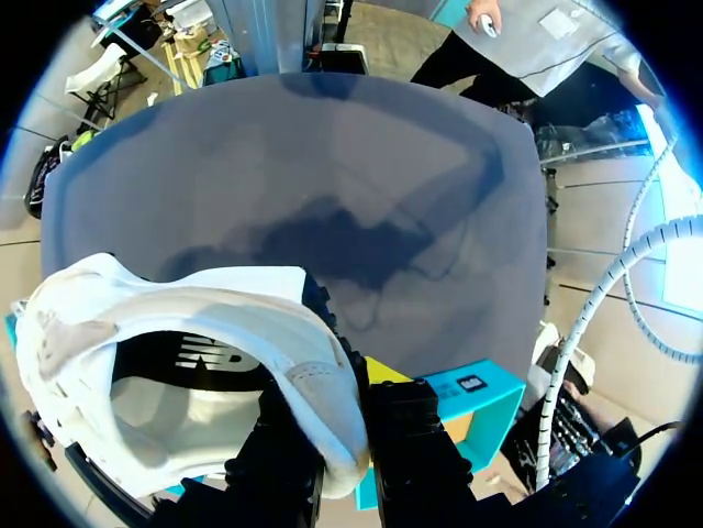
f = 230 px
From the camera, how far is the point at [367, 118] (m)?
0.371 m.
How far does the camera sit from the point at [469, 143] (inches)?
16.3 in.
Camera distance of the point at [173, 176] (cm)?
31.9 cm.
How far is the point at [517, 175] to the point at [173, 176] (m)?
0.780 m.
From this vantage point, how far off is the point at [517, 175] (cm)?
44.7 cm.
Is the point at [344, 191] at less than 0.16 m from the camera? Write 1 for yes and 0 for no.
0
